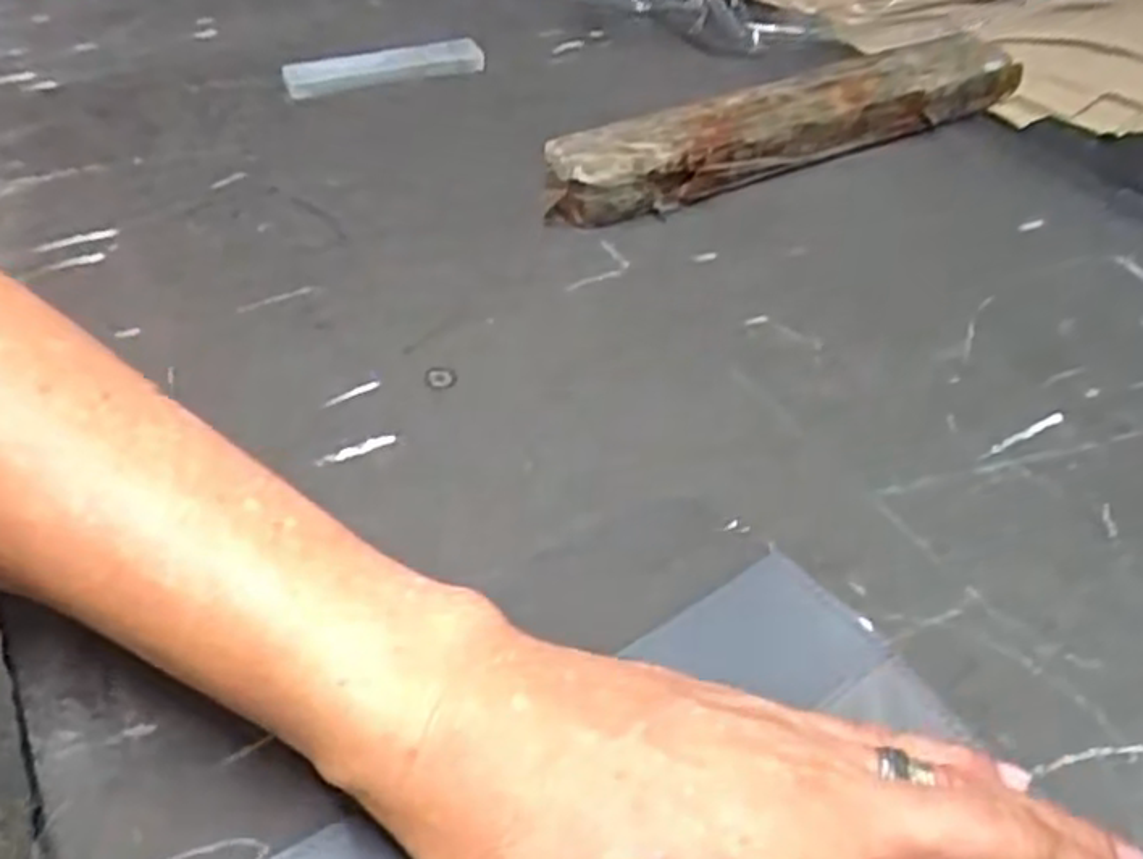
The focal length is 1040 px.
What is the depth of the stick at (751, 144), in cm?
52.0
